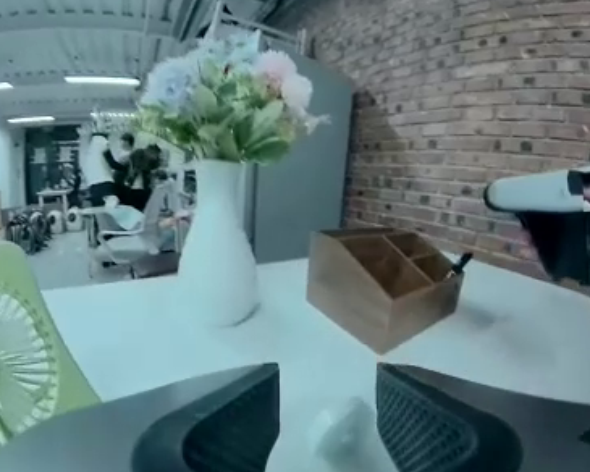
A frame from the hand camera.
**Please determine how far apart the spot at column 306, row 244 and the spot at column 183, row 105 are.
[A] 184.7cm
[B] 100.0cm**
B

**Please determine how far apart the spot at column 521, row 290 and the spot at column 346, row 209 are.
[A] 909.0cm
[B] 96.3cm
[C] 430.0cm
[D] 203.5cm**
B

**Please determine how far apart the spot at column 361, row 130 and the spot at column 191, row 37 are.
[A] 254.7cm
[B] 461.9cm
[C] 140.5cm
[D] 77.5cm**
A

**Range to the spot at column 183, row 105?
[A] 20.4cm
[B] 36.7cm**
A

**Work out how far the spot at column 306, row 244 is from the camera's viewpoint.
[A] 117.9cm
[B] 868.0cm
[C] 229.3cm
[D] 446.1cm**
A

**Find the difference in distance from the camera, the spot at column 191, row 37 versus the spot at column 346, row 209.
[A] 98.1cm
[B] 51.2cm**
A

